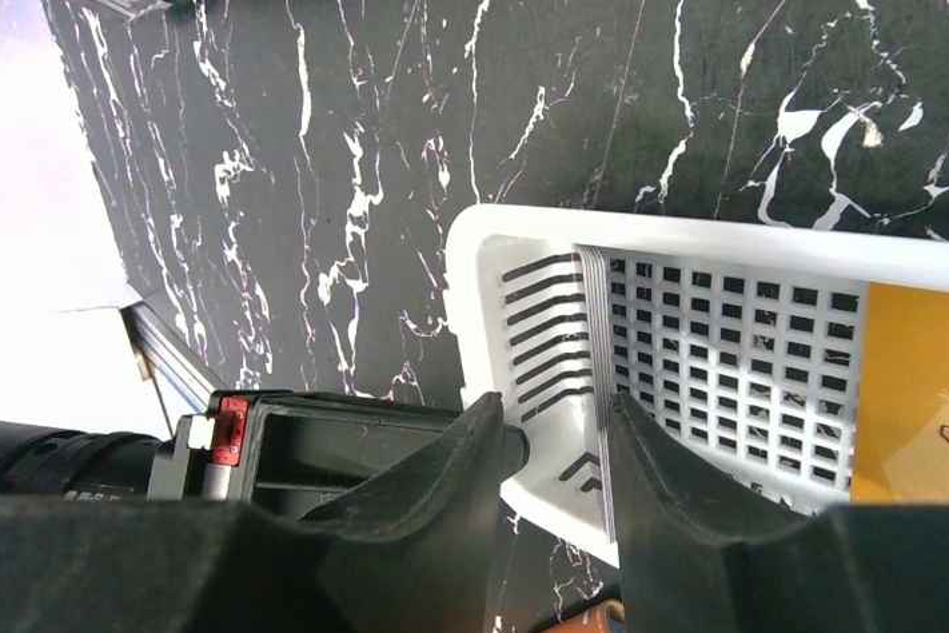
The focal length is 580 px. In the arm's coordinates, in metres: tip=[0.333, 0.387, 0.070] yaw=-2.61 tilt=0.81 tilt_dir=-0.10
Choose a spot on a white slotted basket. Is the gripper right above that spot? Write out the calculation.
White slotted basket: pixel (738, 297)
Where the gripper would land: (640, 344)
Error right in the picture ≈ 0.030 m
Error up in the picture ≈ 0.024 m
Picture right, in the arm's axes = (cos(yaw), sin(yaw)) = (cos(-2.61), sin(-2.61)) = (-0.862, -0.507)
Picture up, in the arm's axes = (-sin(yaw), cos(yaw)) = (0.507, -0.862)
Move = error right × picture right + error up × picture up = 0.030 × (-0.862, -0.507) + 0.024 × (0.507, -0.862) = (-0.014, -0.036) m
Goal = tip + move = (0.333, 0.387) + (-0.014, -0.036) = (0.319, 0.351) m
Length of the move = √((-0.014)² + (-0.036)²) = 0.039 m
Lined up (within 0.02 m)? 0.039 ≥ 0.02, so no
